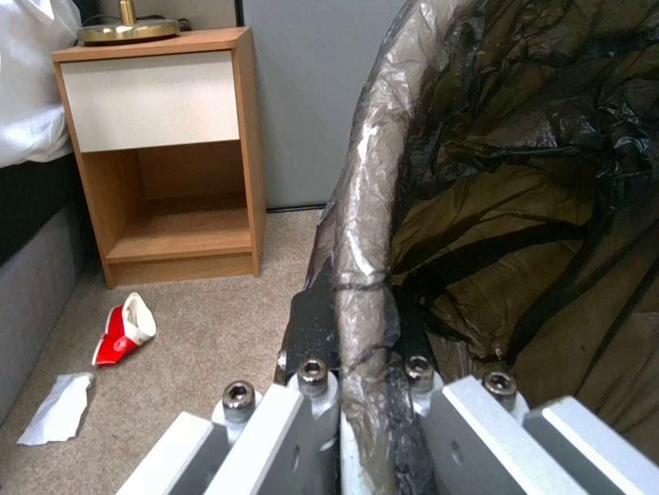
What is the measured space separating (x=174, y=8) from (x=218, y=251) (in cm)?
51.7

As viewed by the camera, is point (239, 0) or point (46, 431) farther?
point (239, 0)

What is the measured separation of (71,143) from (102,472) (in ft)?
1.836

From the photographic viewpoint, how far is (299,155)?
121.6cm

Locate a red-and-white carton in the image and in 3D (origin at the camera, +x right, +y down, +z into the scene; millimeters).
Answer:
(125,330), at (-439, 134, 813)

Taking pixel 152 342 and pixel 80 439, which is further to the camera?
pixel 152 342

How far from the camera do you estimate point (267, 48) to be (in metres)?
1.094

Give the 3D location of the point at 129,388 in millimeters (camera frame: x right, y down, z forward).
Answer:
(-384, 203, 724)

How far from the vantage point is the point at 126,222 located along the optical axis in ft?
3.460

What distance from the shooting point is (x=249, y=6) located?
1.053 metres

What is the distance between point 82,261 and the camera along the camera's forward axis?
0.964m

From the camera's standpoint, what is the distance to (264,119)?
1.166 metres

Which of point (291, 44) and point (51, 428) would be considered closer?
point (51, 428)

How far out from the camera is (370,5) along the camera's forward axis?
1070 mm

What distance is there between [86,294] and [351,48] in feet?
2.798

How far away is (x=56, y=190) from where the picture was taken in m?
0.827

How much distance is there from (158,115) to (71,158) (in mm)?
258

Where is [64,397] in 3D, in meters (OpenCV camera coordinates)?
(-0.498, 0.212, 0.706)
